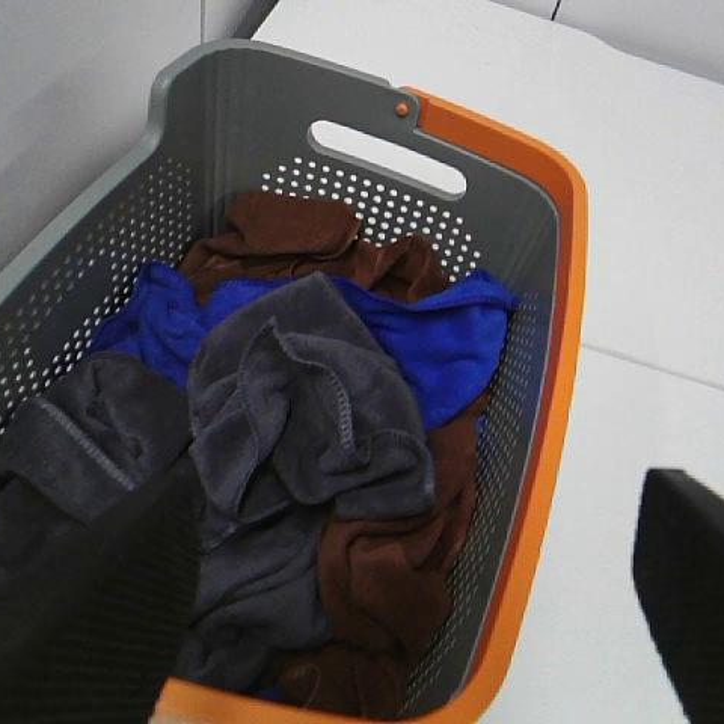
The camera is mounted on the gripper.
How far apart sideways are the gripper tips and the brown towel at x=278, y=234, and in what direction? Maybe 9 centimeters left.
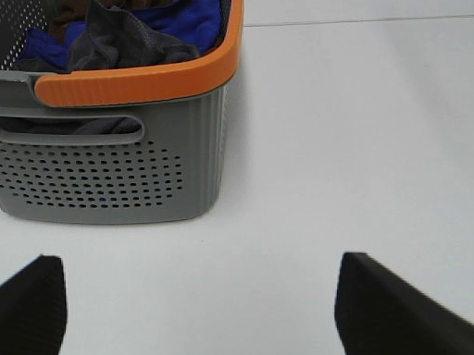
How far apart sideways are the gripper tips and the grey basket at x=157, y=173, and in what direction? Maybe 3 centimeters left.
